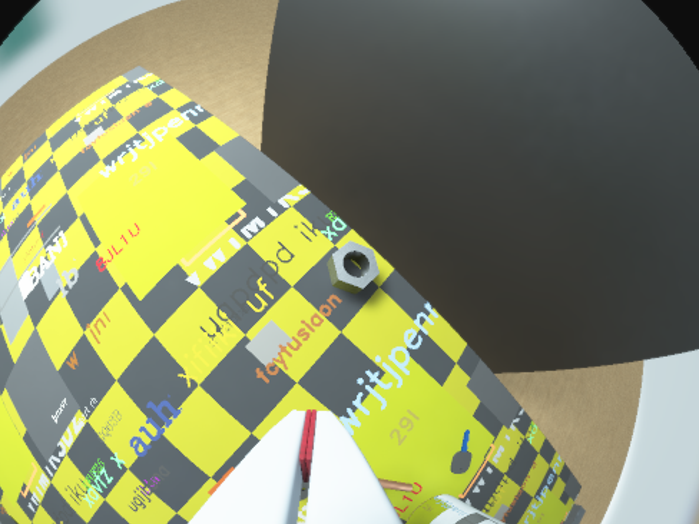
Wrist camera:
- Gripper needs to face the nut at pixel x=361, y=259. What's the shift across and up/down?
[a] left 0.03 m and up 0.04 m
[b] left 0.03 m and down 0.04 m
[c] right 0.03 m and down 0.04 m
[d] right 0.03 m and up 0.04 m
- [d] right 0.03 m and up 0.04 m
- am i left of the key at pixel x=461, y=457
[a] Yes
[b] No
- [a] Yes
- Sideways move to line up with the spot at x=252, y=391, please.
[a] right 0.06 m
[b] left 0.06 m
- [b] left 0.06 m
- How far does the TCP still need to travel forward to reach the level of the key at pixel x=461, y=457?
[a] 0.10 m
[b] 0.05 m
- [a] 0.10 m
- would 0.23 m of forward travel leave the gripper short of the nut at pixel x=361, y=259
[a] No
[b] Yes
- [a] No
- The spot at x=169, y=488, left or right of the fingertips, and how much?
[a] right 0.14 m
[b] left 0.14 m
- [b] left 0.14 m
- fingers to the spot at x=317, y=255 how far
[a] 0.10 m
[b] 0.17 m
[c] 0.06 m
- [b] 0.17 m
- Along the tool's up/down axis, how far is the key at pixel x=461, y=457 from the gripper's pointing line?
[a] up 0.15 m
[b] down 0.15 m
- [b] down 0.15 m
